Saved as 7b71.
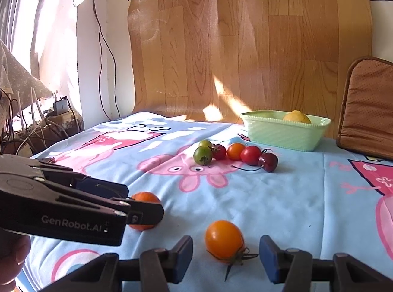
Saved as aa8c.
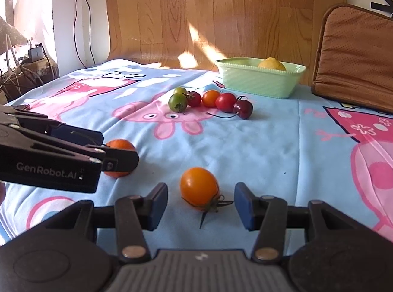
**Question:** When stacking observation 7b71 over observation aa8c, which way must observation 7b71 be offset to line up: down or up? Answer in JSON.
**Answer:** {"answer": "up"}

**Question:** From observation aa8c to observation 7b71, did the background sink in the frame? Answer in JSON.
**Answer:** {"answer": "yes"}

